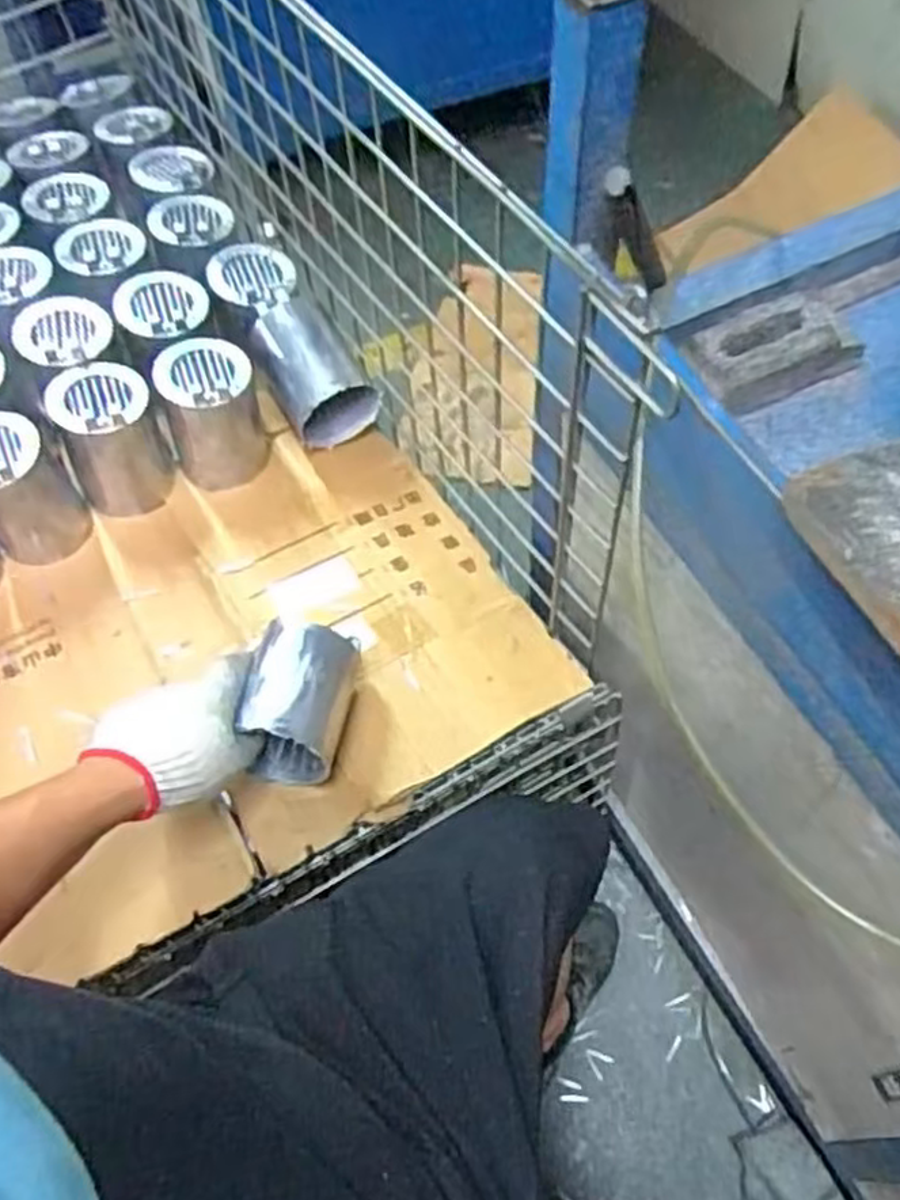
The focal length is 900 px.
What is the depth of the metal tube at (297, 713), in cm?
75.5
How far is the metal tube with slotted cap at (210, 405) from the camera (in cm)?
88.6
